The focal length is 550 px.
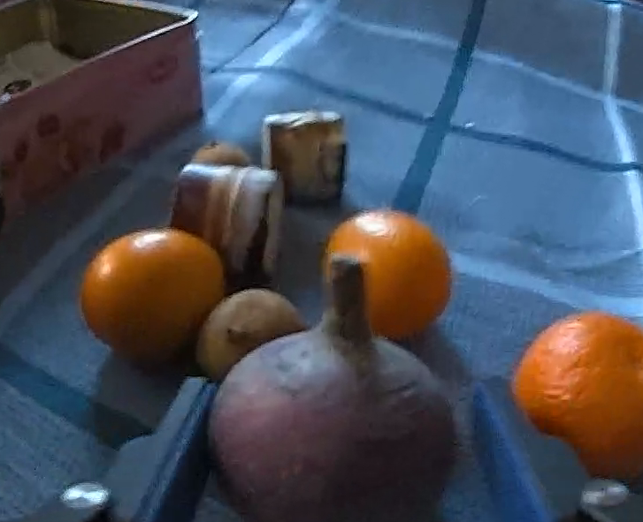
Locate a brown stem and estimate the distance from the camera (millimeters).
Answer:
[347, 305], 100 millimeters

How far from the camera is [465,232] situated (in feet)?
0.66

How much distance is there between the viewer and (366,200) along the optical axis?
212 mm

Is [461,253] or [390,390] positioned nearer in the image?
[390,390]

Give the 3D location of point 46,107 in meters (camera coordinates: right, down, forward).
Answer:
(-0.104, -0.057, 0.180)

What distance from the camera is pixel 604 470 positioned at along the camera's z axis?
109 mm

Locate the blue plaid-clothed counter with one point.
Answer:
(539, 140)

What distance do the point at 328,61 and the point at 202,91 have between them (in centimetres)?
8.6

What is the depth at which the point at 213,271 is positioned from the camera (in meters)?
0.15

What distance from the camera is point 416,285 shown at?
5.63 inches

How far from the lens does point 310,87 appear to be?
0.909 feet

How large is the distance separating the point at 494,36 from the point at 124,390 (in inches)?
13.00

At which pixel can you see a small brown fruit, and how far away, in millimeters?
(246,328), 131 millimeters

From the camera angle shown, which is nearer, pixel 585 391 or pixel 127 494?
pixel 127 494

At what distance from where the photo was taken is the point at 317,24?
34.1 cm

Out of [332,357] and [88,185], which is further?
[88,185]

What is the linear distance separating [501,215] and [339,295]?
13.2 cm

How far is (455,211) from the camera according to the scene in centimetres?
21.0

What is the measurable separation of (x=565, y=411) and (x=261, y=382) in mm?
70

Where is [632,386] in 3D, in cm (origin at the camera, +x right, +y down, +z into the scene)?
(7.3, 3.0, 11.0)
